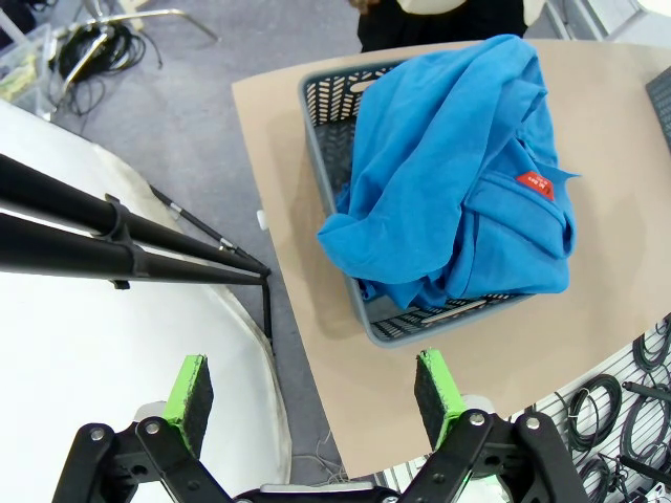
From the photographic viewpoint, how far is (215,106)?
1.400 m

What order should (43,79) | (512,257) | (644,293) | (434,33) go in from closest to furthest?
1. (512,257)
2. (644,293)
3. (434,33)
4. (43,79)

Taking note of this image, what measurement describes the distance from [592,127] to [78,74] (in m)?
1.919

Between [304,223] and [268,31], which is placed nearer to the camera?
[304,223]

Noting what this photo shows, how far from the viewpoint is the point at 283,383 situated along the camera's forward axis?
1324 millimetres

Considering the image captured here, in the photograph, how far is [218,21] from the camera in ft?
4.668

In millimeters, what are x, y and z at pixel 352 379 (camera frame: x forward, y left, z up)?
(487, -24, -167)

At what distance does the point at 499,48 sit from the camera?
294mm

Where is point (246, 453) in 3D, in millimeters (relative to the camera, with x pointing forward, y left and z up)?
(842, 218, -494)

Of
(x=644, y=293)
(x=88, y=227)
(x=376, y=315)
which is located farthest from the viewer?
(x=644, y=293)

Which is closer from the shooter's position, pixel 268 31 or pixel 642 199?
pixel 642 199

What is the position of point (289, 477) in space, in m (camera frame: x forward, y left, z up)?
(1.238, 0.166, -0.825)

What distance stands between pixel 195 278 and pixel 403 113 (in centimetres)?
28.5

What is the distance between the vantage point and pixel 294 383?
1327 millimetres

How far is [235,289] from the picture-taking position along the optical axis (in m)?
1.352

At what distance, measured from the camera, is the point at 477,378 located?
1.649 ft

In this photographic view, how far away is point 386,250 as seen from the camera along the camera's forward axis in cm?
32.5

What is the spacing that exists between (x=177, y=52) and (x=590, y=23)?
2372mm

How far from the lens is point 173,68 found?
4.578ft

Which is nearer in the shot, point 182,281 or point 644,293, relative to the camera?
point 182,281

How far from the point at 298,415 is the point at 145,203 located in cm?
97.4

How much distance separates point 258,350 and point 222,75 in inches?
43.05

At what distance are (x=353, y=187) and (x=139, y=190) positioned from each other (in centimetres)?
122.5
